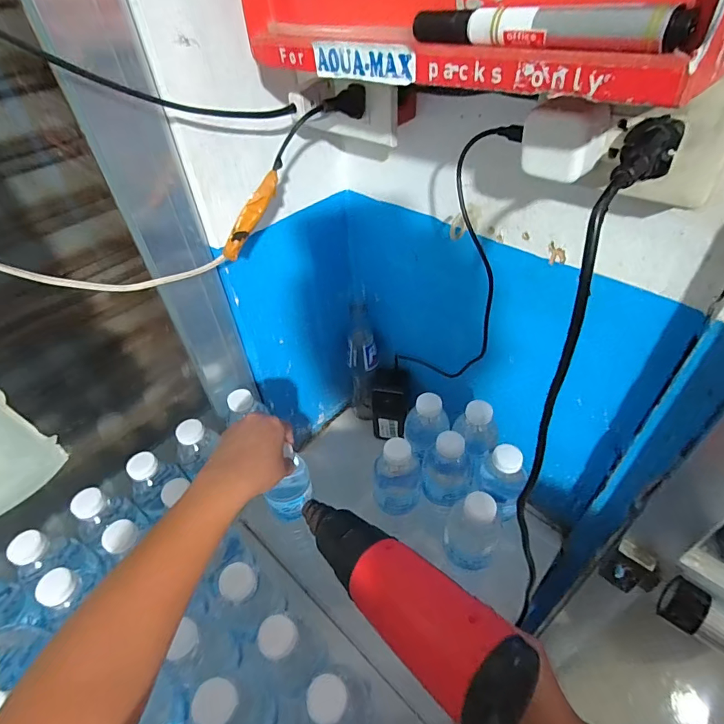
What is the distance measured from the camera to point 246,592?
38.2 cm

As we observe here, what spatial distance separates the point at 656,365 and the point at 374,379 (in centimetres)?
38.3

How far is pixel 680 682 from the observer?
42.67 inches

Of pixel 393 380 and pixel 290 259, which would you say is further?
pixel 393 380

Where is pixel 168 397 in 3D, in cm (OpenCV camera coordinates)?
(-38.4, 7.0, 83.9)

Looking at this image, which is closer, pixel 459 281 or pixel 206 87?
pixel 206 87

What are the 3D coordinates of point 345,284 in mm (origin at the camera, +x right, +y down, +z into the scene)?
(-24, -114, 623)

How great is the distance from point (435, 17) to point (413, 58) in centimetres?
2.2

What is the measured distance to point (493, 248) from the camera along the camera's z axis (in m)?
0.44

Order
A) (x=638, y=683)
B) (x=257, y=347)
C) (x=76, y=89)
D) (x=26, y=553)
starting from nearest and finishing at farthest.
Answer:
(x=76, y=89) < (x=26, y=553) < (x=257, y=347) < (x=638, y=683)

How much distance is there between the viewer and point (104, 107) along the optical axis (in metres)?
0.34

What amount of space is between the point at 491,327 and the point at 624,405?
0.521ft

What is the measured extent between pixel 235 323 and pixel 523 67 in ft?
1.34

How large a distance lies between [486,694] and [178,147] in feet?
1.62

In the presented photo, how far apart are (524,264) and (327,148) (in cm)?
26.1

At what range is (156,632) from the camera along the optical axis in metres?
0.28

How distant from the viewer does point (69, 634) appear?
25.8cm

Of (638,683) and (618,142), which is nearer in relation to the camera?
(618,142)

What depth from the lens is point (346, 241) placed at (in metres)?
0.58

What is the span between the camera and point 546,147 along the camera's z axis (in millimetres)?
277

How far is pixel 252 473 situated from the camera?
0.38m

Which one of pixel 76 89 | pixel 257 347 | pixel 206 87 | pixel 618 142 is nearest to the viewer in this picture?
pixel 618 142

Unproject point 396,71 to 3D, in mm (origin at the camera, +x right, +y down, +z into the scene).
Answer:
(21, -176, 258)
